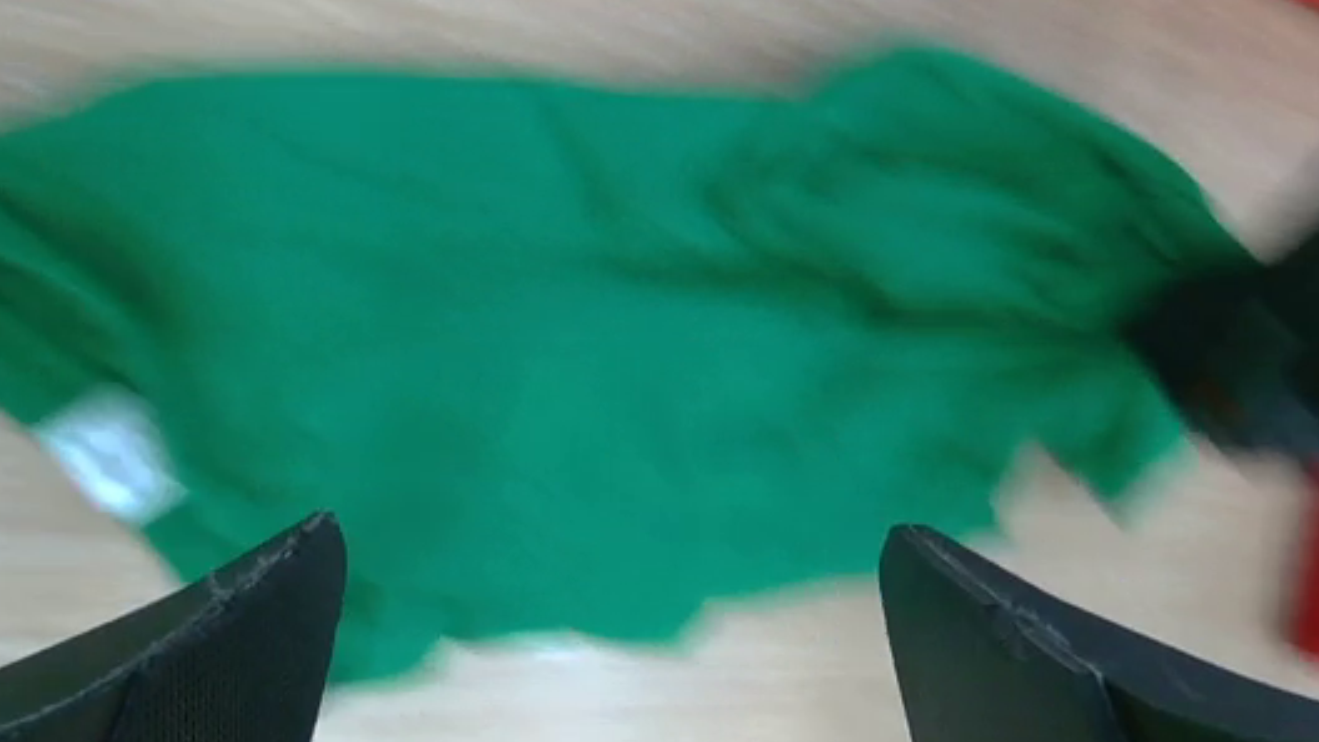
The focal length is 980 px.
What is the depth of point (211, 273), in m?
0.288
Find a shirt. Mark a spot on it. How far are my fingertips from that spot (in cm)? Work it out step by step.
Where the fingertips would meet: pixel (619, 548), depth ≈ 14.9 cm
Shirt: pixel (565, 323), depth ≈ 33.3 cm
Ahead = object depth − fingertip depth = 33.3 − 14.9 = 18.4 cm
Right of the fingertips ≈ -2.3 cm
Down from the fingertips ≈ -5.4 cm
Total distance = √(ahead² + right² + down²) = √(18.4² + (-2.3)² + (-5.4)²) = 19.3 cm
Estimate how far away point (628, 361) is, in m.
0.344
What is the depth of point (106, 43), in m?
0.273
